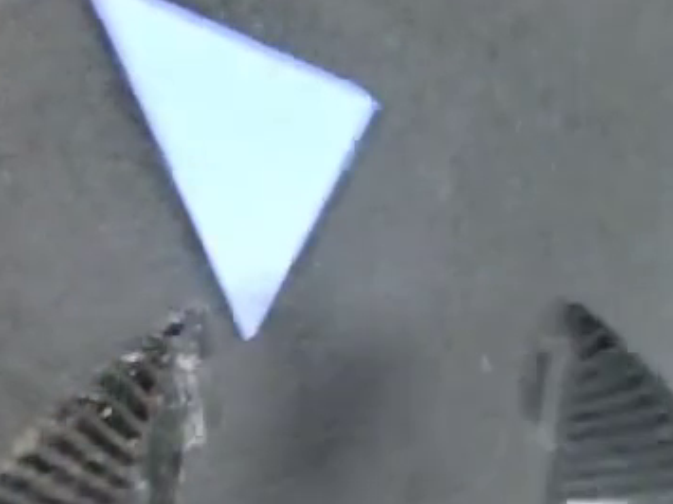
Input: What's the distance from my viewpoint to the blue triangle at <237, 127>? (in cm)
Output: 14.7 centimeters
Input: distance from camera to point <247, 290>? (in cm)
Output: 16.3 centimeters
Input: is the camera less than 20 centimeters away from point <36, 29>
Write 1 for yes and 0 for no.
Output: 1
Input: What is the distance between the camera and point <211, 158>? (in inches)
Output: 5.8 inches
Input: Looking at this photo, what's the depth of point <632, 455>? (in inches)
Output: 3.9 inches
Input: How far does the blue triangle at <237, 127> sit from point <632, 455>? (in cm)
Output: 8.2 centimeters
